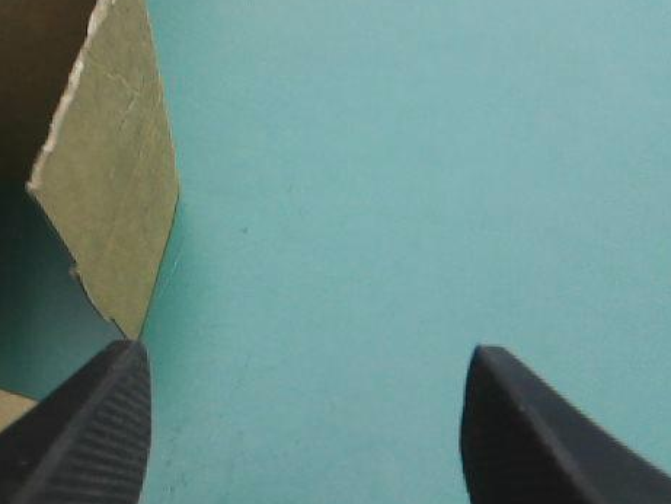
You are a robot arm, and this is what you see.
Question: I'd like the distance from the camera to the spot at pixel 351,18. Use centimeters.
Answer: 46.4

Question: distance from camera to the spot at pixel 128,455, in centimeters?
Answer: 10.8

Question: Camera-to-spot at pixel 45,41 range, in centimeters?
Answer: 29.2

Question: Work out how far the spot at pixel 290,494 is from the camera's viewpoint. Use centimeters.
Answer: 34.7

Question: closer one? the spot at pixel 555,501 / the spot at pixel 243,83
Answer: spot at pixel 555,501

